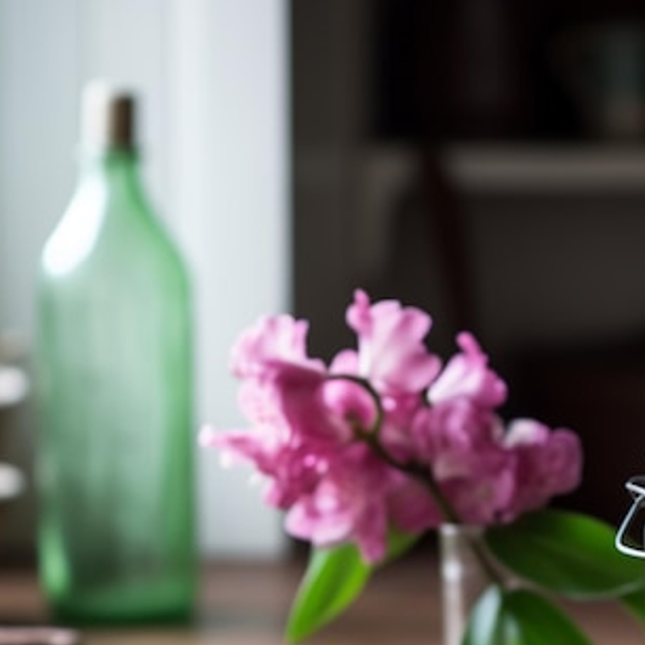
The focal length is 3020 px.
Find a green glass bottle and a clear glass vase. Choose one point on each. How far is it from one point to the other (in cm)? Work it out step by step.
Green glass bottle: pixel (112, 391), depth ~ 141.7 cm
Clear glass vase: pixel (454, 618), depth ~ 115.2 cm
Gap in the image plane ~ 18.2 cm
Depth gap = 141.7 - 115.2 = 26.5 cm
Total distance = sqrt(gap in the image plane**2 + depth gap**2) = sqrt(18.2**2 + 26.5**2) = 32.1 cm
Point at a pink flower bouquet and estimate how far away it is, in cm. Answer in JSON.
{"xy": [431, 477], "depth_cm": 109.9}
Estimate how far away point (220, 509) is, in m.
1.66
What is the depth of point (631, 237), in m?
1.92
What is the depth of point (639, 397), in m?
1.68
